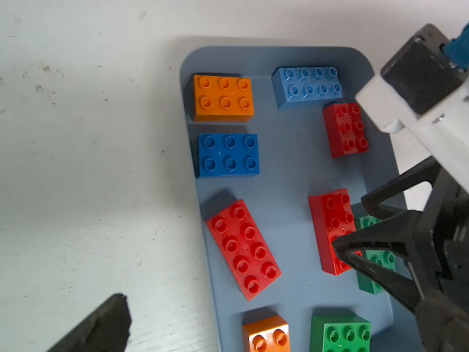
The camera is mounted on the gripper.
Reading the image from its right edge, does the long green brick at <341, 333> come later than the red square lego brick at <233, 228>?
1) yes 2) no
2
If the photo were cut vertically halfway between the long green brick at <341, 333> and the red square lego brick at <233, 228>, would the red square lego brick at <233, 228> be on the right or left piece?
1) right 2) left
2
